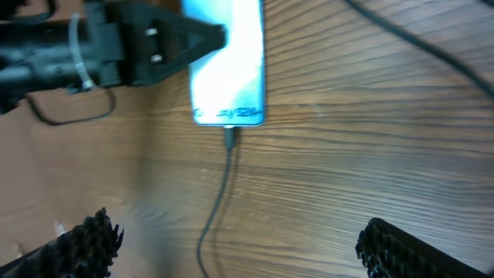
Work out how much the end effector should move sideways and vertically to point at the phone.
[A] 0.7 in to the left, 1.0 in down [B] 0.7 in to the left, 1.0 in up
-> [B]
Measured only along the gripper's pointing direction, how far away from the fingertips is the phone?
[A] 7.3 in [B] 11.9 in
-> [A]
